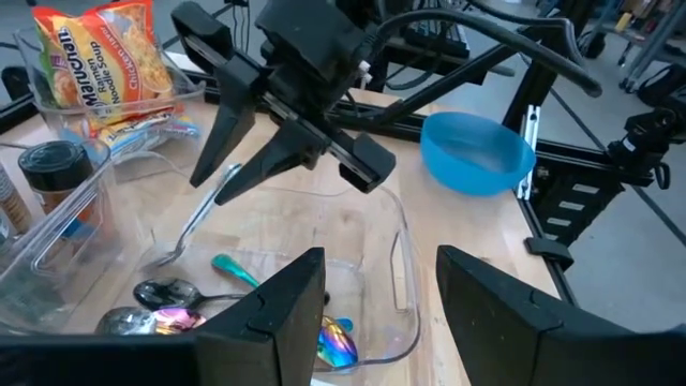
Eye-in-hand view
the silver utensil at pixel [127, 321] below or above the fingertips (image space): Below
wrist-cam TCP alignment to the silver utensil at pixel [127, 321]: Left by 0.186 m, then down by 0.133 m
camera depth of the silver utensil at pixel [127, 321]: 0.276 m
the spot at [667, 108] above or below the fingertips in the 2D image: Above
